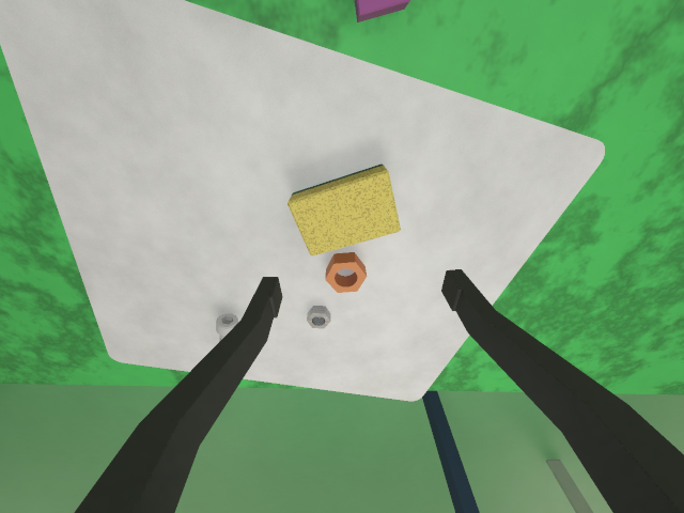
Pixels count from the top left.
The depth of the spot at pixel (141, 378) is 15.0 inches.
The depth of the sponge @ (345, 211) is 8.5 inches.
The depth of the bolt @ (226, 324) is 11.7 inches.
The depth of the nut @ (345, 280) is 11.0 inches.
The depth of the spot at pixel (198, 137) is 8.2 inches.
The depth of the spot at pixel (301, 127) is 8.1 inches.
The range offset of the spot at pixel (176, 228) beyond the spot at pixel (448, 88) is 2.3 inches.
